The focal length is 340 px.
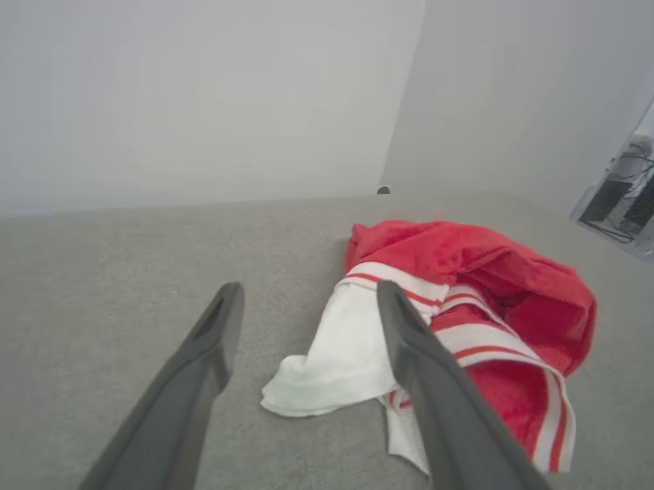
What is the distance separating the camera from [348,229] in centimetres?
36.3

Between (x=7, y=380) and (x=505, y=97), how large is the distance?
1021mm

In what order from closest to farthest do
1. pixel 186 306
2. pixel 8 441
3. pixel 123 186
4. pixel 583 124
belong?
1. pixel 8 441
2. pixel 186 306
3. pixel 123 186
4. pixel 583 124

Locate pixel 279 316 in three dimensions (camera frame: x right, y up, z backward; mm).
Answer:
(-36, -54, -250)

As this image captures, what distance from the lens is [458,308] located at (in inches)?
7.45

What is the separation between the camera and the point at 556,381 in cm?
15.2

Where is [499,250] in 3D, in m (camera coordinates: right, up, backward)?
(0.094, -0.003, -0.187)

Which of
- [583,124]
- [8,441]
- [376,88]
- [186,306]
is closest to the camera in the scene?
[8,441]

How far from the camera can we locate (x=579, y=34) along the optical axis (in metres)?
0.811

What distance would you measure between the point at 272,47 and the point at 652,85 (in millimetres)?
1324

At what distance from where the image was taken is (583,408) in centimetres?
24.2

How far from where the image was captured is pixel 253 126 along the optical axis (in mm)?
560

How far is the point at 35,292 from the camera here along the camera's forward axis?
234 millimetres

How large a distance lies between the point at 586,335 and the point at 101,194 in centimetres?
61.7

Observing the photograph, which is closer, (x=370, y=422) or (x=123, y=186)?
(x=370, y=422)

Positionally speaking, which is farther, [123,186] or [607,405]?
[123,186]

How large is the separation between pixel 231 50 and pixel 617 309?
57.5cm

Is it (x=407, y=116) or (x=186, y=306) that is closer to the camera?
(x=186, y=306)

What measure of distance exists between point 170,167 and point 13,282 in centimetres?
33.9

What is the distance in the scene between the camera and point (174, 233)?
31.8 cm

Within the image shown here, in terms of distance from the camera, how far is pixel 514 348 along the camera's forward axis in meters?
0.156

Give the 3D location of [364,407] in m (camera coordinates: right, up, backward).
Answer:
(0.023, -0.101, -0.209)

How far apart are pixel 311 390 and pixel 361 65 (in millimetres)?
563
